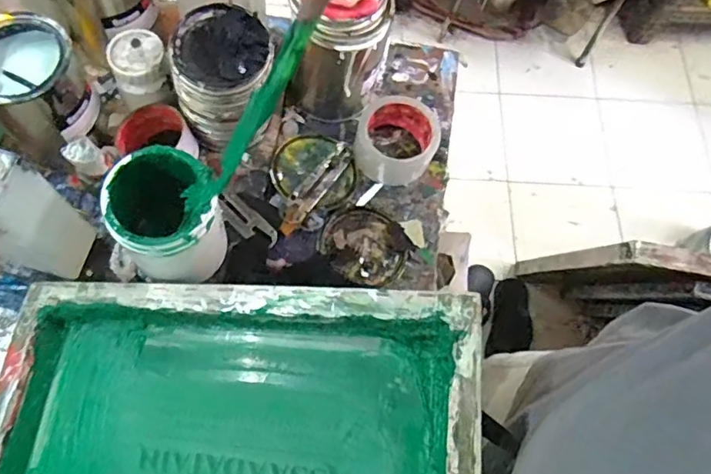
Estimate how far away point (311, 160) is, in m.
0.642
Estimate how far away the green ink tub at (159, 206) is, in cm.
53.6
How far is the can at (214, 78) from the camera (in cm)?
59.3
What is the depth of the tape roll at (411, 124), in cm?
65.1
